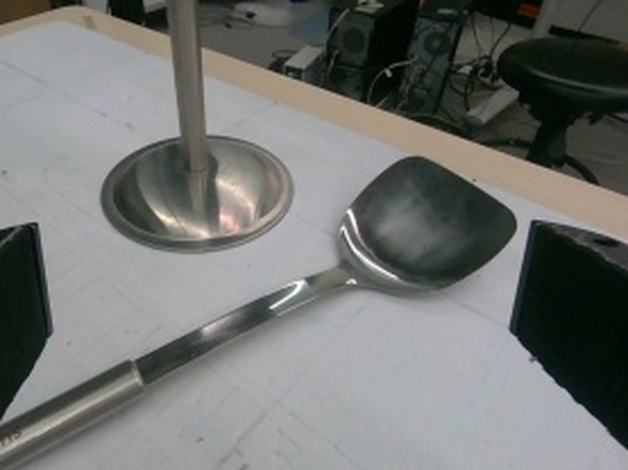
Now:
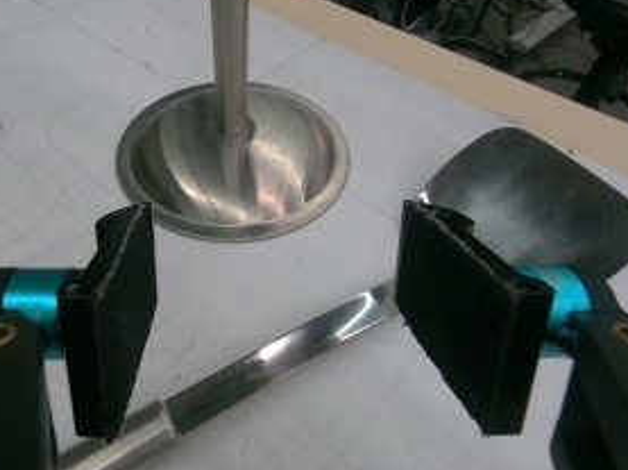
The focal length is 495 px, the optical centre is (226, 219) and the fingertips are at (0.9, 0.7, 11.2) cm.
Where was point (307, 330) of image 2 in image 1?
[249, 307]
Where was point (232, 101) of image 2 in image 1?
[194, 144]
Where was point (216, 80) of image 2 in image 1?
[181, 130]
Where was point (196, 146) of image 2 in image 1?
[167, 180]
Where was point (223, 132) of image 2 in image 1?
[188, 169]
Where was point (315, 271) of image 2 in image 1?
[262, 271]
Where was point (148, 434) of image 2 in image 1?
[121, 385]
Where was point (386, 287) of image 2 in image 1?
[316, 276]
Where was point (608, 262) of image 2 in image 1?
[486, 248]
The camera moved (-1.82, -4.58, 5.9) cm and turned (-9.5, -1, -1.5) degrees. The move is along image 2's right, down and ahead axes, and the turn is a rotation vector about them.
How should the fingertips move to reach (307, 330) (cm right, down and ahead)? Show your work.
In image 1: (249, 307)
Lens distortion: small
Without the rotation = (249, 307) rotated by (9.5, 1, 1.5) degrees = (256, 225)
Parallax in y = 225 - 330 = -105 px
Pixels from centre = 225 - 219 = 6 px
Depth = (focal length * move down - pixels from centre * move ahead) / parallax = (495 * (-4.58) - 6 * 5.9) / (-105) = (-2267.1 - 35.4) / (-105) = -2302.5 / (-105) = 21.9 cm
Right of the camera = (x - centre x) * depth / focal length = (307 - 226) * 21.9 / 495 = 3.6 cm
Down from the camera = (y - centre y) * depth / focal length = (330 - 219) * 21.9 / 495 = 4.9 cm
Offset = (right, down, depth) - fingertips = (3.6, 4.9, 21.9) - (0.9, 0.7, 11.2) = (2.7, 4.2, 10.7) cm
Between the fingers? no
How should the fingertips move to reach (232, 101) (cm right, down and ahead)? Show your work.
In image 1: (194, 144)
Lens distortion: small
Without the rotation = (194, 144) rotated by (9.5, 1, 1.5) degrees = (205, 56)
Parallax in y = 56 - 101 = -45 px
Pixels from centre = 56 - 219 = -163 px
Depth = (focal length * move down - pixels from centre * move ahead) / parallax = (495 * (-4.58) - (-163) * 5.9) / (-45) = (-2267.1 - (-961.7)) / (-45) = -1305.4 / (-45) = 29.0 cm
Right of the camera = (x - centre x) * depth / focal length = (232 - 226) * 29.0 / 495 = 0.4 cm
Down from the camera = (y - centre y) * depth / focal length = (101 - 219) * 29.0 / 495 = -6.9 cm
Offset = (right, down, depth) - fingertips = (0.4, -6.9, 29.0) - (0.9, 0.7, 11.2) = (-0.5, -7.6, 17.8) cm
Between the fingers? no
